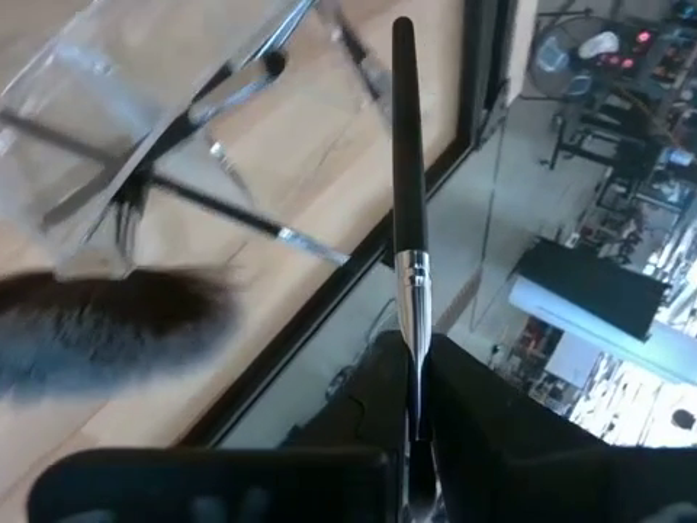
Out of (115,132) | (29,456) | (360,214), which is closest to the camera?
(115,132)

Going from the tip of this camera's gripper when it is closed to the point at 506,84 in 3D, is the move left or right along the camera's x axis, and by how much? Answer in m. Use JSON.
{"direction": "right", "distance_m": 0.157}

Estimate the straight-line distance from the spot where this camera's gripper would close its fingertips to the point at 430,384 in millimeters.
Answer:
23

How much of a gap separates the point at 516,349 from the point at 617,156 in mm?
1875

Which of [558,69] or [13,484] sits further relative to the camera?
[558,69]

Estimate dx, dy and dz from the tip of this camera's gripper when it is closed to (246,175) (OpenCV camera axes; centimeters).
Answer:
(-7.7, -7.1, 17.8)

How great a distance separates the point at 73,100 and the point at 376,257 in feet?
0.991

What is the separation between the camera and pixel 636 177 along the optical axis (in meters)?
3.859

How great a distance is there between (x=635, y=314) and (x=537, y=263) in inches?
35.39

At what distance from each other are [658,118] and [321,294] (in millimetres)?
4372

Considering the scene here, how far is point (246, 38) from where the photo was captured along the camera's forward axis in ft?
0.791

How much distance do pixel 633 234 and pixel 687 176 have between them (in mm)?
598

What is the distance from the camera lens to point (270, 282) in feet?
1.173

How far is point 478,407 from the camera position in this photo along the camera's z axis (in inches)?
2.66

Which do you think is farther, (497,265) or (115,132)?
(497,265)

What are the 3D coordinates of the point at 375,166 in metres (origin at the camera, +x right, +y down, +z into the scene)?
(0.023, -0.081, 0.403)

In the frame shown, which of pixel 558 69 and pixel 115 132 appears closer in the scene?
pixel 115 132

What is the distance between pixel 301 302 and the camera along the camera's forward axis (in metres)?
0.408

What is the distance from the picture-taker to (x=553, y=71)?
2895 mm

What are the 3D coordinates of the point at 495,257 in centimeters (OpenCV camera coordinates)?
(135.8, -3.3, 428.0)

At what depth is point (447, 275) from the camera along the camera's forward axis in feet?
11.730

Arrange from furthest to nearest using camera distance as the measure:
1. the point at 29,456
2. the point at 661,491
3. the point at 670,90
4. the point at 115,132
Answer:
the point at 670,90
the point at 29,456
the point at 115,132
the point at 661,491

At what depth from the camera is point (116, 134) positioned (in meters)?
0.211

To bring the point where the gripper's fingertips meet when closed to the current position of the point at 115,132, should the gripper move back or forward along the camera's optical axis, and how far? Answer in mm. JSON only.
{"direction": "forward", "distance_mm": 102}

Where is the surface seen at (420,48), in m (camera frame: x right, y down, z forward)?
(0.058, -0.172, 0.377)

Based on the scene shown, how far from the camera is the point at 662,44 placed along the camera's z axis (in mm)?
3578

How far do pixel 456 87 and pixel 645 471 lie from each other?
47.5cm
